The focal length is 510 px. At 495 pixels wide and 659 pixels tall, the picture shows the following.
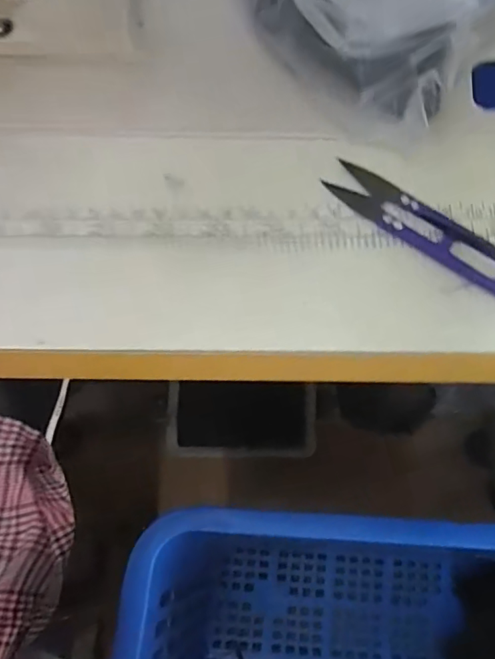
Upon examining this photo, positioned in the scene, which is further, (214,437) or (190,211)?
(214,437)

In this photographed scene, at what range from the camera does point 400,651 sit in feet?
1.797

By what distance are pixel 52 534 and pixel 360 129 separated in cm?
32.8

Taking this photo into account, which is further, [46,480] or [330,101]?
[46,480]

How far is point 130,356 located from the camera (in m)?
0.219

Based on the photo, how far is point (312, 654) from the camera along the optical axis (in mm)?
552

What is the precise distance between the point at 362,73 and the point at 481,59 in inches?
3.07

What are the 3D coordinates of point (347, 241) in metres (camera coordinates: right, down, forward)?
(0.045, -0.038, 0.227)

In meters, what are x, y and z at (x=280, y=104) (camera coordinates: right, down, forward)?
(0.017, -0.107, 0.253)

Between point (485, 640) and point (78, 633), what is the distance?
17.89 inches

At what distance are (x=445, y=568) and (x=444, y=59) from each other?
0.554 meters

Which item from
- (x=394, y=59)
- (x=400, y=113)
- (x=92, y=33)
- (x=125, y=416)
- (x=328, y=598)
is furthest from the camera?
(x=125, y=416)

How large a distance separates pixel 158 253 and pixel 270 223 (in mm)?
52

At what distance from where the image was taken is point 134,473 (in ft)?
2.833

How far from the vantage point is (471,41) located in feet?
0.727

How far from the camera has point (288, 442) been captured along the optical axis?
33.16 inches

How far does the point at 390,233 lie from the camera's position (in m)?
0.224

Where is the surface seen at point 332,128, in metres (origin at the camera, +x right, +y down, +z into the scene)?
(0.041, -0.093, 0.242)

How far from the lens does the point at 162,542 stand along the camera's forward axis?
0.342 meters

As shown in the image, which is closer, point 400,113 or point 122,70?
point 400,113

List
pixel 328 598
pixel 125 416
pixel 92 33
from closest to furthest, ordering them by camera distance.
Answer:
pixel 92 33, pixel 328 598, pixel 125 416

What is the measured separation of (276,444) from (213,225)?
26.01 inches

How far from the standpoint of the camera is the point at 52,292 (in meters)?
0.231
